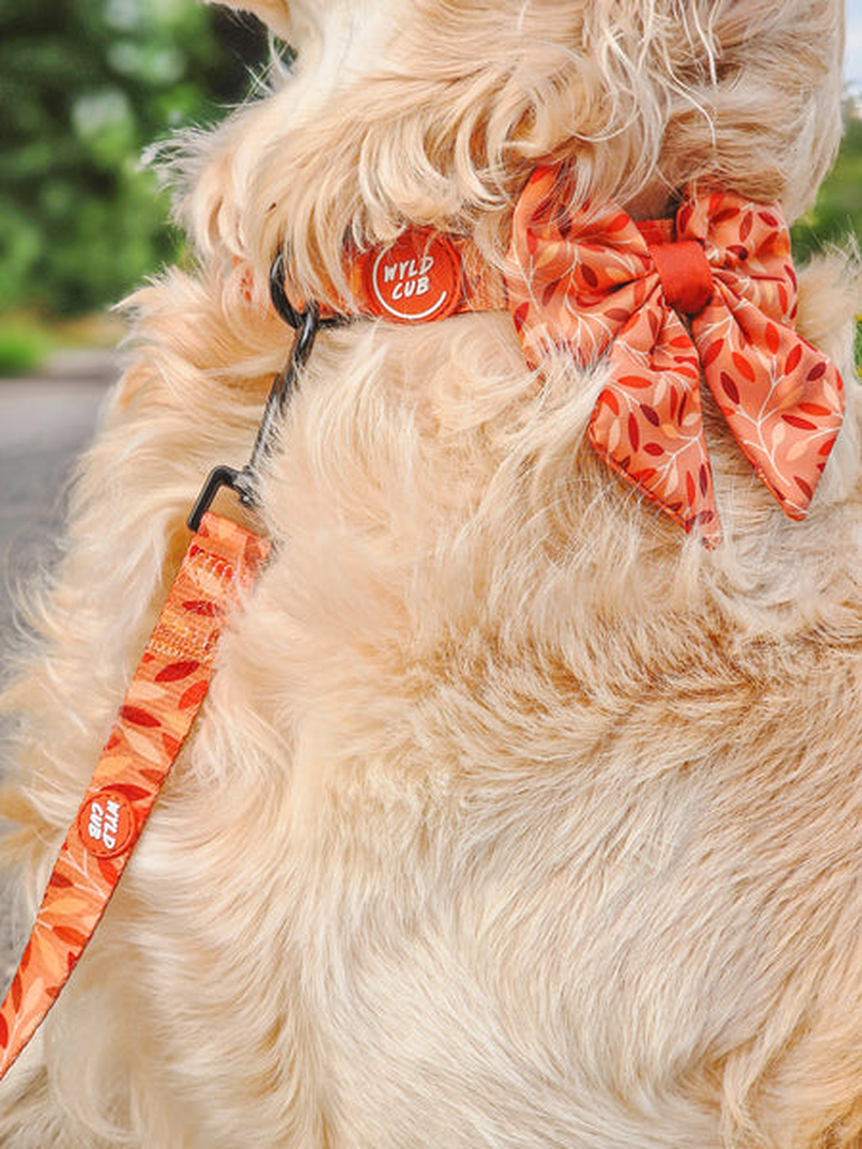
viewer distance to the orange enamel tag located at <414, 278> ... 58 cm
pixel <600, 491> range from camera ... 56 cm
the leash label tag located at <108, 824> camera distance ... 58 cm
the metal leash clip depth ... 59 cm
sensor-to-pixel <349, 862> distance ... 55 cm
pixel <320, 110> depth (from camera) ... 59 cm
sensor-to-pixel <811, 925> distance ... 54 cm
